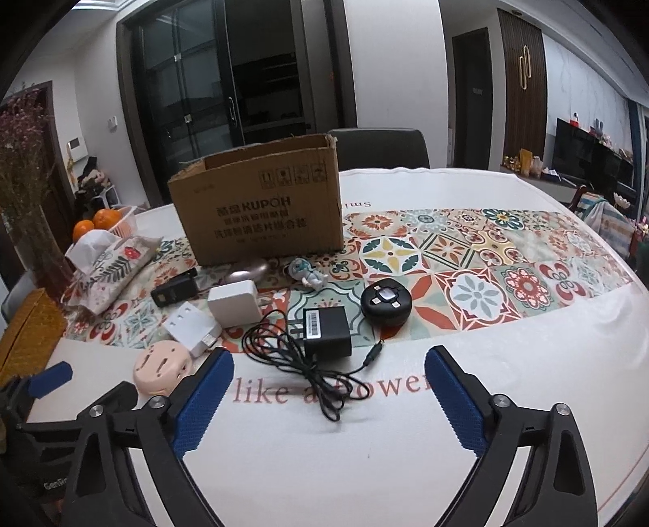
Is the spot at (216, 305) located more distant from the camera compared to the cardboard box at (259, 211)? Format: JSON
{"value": false}
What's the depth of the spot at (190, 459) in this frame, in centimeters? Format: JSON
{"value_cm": 14.9}
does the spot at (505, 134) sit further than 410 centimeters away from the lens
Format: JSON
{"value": false}
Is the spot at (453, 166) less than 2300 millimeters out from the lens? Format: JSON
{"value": false}
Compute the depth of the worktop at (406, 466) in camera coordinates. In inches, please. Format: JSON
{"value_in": 5.6}
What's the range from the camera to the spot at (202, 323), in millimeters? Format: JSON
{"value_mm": 253}
